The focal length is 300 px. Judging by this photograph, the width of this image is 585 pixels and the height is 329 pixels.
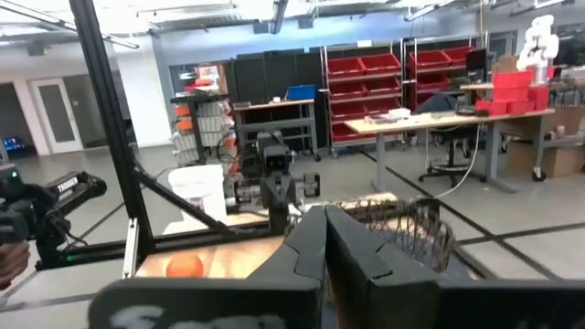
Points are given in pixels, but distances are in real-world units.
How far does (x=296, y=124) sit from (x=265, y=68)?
933 millimetres

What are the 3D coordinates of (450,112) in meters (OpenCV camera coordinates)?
(1.523, -0.513, 2.852)

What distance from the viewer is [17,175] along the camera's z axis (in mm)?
653

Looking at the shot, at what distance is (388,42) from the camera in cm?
414.8

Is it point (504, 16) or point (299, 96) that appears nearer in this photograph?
point (299, 96)

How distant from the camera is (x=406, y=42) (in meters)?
4.219

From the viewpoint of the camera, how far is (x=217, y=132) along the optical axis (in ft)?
8.628

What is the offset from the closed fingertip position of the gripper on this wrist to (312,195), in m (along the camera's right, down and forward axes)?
(0.031, 0.047, 0.551)

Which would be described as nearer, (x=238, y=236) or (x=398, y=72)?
(x=238, y=236)

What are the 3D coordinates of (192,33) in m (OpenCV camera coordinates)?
(-1.701, -2.231, 4.950)

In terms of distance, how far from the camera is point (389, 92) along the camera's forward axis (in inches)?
161.96

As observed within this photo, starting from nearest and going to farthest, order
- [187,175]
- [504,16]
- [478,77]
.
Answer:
[187,175]
[478,77]
[504,16]

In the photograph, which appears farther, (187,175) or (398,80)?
(398,80)

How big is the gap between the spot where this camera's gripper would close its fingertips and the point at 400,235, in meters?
0.642

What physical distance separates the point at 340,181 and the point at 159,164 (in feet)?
9.371

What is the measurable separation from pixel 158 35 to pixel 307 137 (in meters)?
3.098

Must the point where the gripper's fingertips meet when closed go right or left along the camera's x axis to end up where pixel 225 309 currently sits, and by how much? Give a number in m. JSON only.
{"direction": "left", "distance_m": 0.019}

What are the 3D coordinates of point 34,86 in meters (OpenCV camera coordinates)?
(-4.207, -1.288, 4.747)

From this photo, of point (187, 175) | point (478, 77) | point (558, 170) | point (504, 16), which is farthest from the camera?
point (504, 16)

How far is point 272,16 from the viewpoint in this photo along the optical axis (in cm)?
475.3

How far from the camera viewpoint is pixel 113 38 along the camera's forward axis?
4756 millimetres

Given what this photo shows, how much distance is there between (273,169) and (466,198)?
2.627 metres

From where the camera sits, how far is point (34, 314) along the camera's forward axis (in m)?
1.794

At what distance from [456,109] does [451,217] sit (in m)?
1.123

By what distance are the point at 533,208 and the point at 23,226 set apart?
3.083 meters

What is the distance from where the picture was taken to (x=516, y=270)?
172.4 cm

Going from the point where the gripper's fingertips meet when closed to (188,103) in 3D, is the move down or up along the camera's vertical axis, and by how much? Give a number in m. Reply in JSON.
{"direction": "up", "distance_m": 0.529}
